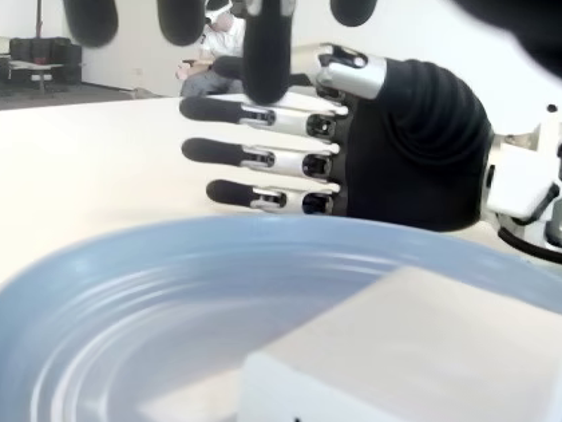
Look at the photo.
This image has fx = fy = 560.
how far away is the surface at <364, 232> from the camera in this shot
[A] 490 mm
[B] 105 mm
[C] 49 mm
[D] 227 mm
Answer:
D
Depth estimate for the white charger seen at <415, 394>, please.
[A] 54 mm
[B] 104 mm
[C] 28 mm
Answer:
B
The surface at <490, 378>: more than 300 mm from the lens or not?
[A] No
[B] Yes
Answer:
A
